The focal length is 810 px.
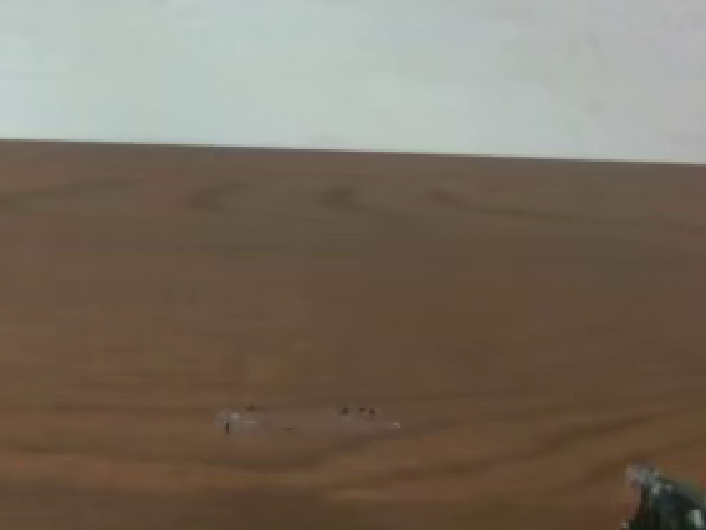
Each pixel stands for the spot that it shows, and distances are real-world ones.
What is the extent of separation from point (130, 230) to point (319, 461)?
21.7 centimetres

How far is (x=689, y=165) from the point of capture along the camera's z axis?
2.244ft

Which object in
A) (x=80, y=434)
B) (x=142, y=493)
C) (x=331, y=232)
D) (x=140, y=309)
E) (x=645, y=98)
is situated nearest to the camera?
(x=142, y=493)

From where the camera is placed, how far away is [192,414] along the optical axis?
0.36 meters

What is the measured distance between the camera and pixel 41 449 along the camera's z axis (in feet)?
1.05

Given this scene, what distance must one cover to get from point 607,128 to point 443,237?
0.664ft

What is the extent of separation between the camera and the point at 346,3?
0.57 metres

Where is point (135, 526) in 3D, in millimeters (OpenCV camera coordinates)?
(-83, 100, 297)

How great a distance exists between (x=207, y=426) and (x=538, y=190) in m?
0.35

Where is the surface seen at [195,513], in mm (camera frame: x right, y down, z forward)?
(-62, 97, 307)

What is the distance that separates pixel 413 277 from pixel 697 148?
31.4 cm

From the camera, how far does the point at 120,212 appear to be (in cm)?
50.5

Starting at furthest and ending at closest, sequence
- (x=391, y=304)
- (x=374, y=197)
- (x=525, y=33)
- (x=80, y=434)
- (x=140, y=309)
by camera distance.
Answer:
1. (x=525, y=33)
2. (x=374, y=197)
3. (x=391, y=304)
4. (x=140, y=309)
5. (x=80, y=434)

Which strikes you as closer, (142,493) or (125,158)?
(142,493)

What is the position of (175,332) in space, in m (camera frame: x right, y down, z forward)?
(-0.092, 0.034, 0.405)

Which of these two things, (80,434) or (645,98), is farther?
(645,98)

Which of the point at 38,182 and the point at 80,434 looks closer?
the point at 80,434

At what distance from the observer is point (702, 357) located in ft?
1.48

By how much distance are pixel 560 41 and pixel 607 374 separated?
0.941 feet

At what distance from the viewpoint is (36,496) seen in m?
0.30

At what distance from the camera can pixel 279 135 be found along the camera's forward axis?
2.021ft

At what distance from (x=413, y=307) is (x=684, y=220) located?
242 millimetres

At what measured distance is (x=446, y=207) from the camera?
0.57m
